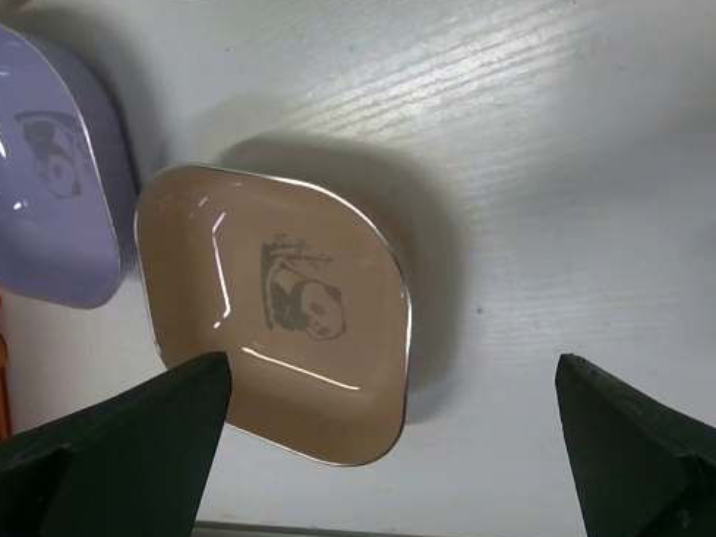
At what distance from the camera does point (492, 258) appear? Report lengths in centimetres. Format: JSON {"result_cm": 23.4}
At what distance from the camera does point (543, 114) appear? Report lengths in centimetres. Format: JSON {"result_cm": 20.3}
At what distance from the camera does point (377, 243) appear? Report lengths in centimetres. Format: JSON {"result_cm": 25.6}
